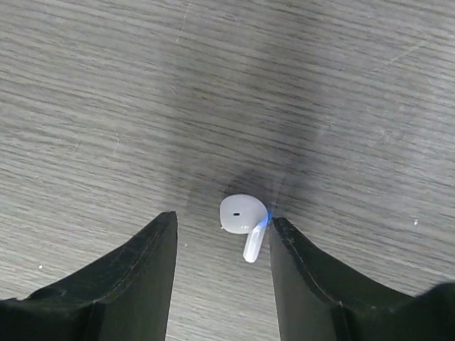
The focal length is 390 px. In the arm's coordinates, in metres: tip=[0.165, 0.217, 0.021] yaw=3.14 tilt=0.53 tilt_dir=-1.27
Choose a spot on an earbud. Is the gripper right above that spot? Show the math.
Earbud: at (243, 212)
Going straight down, the gripper lands at: (221, 226)
Error right in the picture ≈ 0.009 m
Error up in the picture ≈ 0.008 m
Picture right, in the arm's axes = (cos(yaw), sin(yaw)) = (cos(3.14), sin(3.14)) = (-1.000, 0.002)
Picture up, in the arm's axes = (-sin(yaw), cos(yaw)) = (-0.002, -1.000)
Move = error right · picture right + error up · picture up = 0.009 · (-1.000, 0.002) + 0.008 · (-0.002, -1.000) = (-0.009, -0.008) m
Target = tip + move = (0.165, 0.217) + (-0.009, -0.008) = (0.156, 0.209) m
Distance to move = √((-0.009)² + (-0.008)²) = 0.012 m
Lined up (within 0.02 m)? 0.012 < 0.02, so yes
